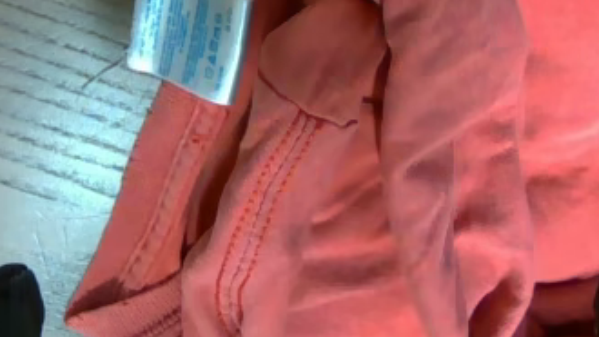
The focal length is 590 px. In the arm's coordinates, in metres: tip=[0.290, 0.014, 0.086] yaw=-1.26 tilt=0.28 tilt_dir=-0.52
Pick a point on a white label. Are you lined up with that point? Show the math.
White label: pixel (189, 35)
Where the gripper would land: (266, 148)
Offset right in the image: about -0.019 m
Offset up in the image: about 0.026 m
Image right, in the arm's axes = (cos(yaw), sin(yaw)) = (cos(-1.26), sin(-1.26)) = (0.306, -0.952)
Image up, in the arm's axes = (-sin(yaw), cos(yaw)) = (0.952, 0.306)
Move = offset right * image right + offset up * image up = -0.019 * (0.306, -0.952) + 0.026 * (0.952, 0.306) = (0.019, 0.026) m
New position = tip + move = (0.290, 0.014) + (0.019, 0.026) = (0.309, 0.040) m
Distance to move = sqrt(0.019^2 + 0.026^2) = 0.032 m
Lined up (within 0.02 m)? 0.032 >= 0.02, so no
